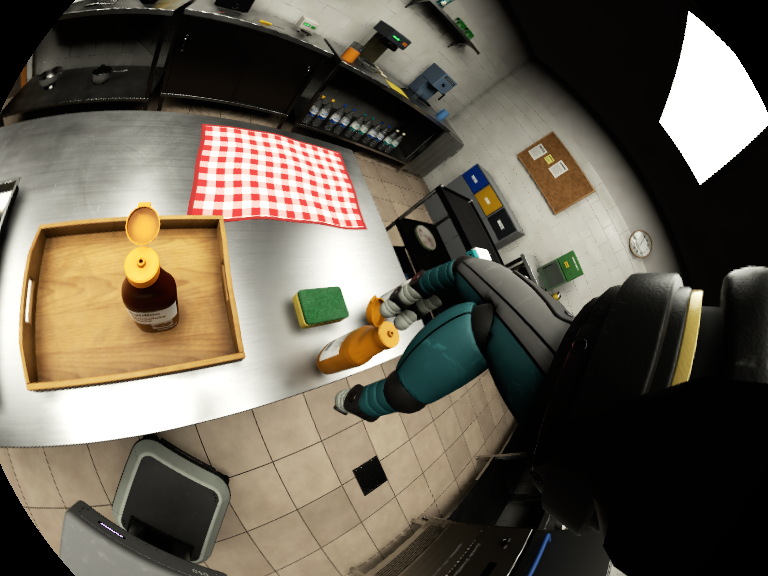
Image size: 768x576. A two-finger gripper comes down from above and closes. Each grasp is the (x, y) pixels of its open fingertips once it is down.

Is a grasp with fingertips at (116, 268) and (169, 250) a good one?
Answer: Yes

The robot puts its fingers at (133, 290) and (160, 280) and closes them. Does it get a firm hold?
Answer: No

